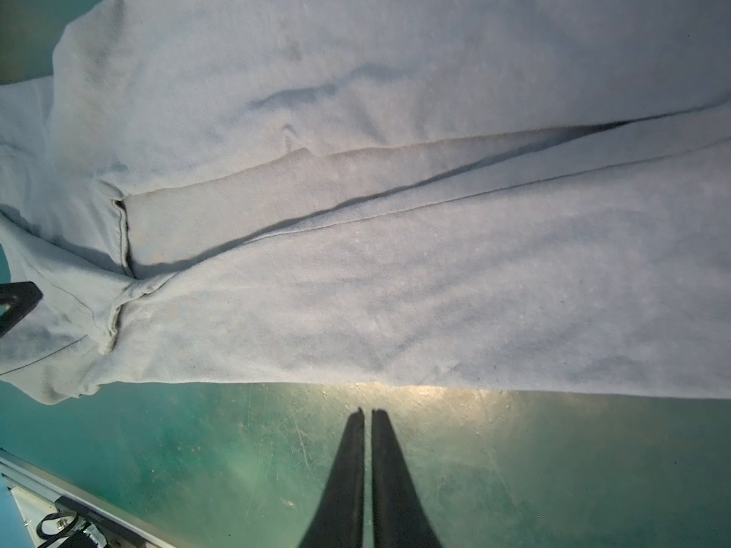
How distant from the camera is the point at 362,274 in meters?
0.185

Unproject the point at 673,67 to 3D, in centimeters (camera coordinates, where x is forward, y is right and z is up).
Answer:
(11.4, 11.6, 7.3)

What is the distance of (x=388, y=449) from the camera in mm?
78

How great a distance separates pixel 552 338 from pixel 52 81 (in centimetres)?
39.4

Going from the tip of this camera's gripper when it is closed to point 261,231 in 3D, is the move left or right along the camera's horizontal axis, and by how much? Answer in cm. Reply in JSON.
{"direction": "left", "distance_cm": 6.7}

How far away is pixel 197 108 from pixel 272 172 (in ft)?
0.212

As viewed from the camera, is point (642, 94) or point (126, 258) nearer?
point (642, 94)

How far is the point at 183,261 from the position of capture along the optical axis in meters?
0.237

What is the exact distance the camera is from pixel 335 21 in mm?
149

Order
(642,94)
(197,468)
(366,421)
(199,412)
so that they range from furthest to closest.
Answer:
(197,468) > (199,412) > (366,421) > (642,94)

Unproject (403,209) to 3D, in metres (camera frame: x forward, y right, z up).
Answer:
(0.165, 0.020, 0.033)

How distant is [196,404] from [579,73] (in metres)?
0.350

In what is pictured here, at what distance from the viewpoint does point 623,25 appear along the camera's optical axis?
115 millimetres

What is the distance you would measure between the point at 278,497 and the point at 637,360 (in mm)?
286

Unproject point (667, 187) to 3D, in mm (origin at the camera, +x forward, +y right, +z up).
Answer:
(125, 123, 33)

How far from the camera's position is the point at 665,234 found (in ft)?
0.425

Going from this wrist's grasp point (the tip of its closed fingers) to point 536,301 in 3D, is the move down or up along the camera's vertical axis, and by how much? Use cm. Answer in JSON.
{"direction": "up", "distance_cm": 3.3}

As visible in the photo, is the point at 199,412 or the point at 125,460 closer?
the point at 199,412

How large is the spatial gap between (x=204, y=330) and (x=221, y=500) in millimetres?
184

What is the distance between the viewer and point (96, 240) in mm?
263

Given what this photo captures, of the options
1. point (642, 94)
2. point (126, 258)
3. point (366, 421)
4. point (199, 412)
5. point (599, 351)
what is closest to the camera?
point (642, 94)

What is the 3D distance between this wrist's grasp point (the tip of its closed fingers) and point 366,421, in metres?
0.132

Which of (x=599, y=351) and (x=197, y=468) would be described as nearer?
(x=599, y=351)

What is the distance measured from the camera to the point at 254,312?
0.224 meters

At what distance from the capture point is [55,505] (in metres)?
0.482

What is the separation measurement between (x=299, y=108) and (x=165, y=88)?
0.105 metres

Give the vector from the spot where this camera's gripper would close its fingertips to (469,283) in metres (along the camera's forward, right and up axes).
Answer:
(0.068, 0.058, 0.041)
